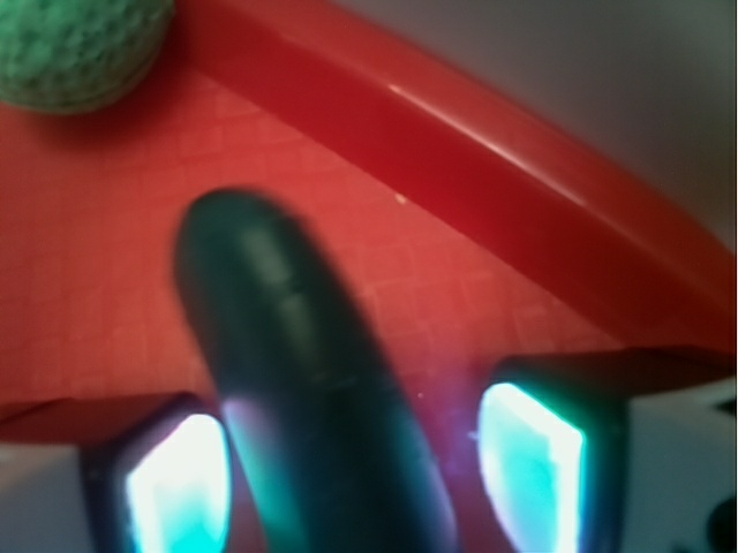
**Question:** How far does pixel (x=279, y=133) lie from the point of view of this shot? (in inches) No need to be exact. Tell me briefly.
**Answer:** Pixel (x=279, y=133) sits about 3in away.

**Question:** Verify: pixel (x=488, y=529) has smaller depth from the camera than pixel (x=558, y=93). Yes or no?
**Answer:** yes

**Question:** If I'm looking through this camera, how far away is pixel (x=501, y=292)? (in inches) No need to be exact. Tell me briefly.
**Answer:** 3in.

